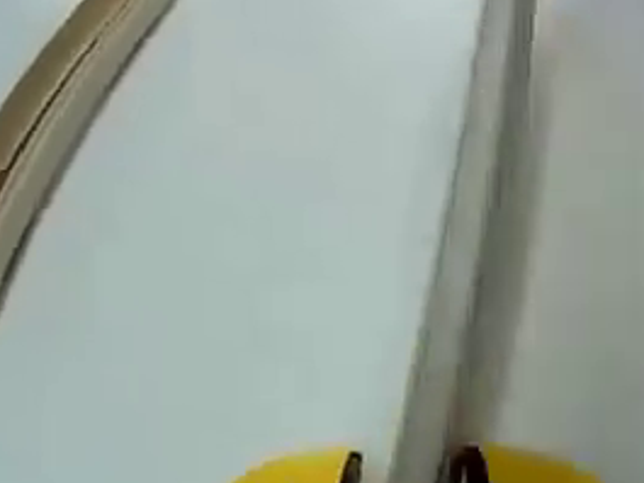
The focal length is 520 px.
Camera-wise, the surface at column 302, row 214 or the surface at column 142, row 440, which is closer? Tell me briefly. Answer: The surface at column 142, row 440 is closer to the camera.
Camera-wise, the surface at column 59, row 304 or the surface at column 611, row 171, which is closer? Tell me briefly. Answer: The surface at column 611, row 171 is closer to the camera.
Camera-wise, the surface at column 202, row 171 or the surface at column 304, row 307, which is closer? Tell me briefly. Answer: The surface at column 304, row 307 is closer to the camera.
Estimate depth: the surface at column 637, row 95. (in cm) Tell me briefly. Answer: Roughly 17.2 centimeters.
Please give distance of the surface at column 611, row 171 from the surface at column 142, row 440. (in cm) Tell me briefly. Answer: That's roughly 18.4 centimeters.
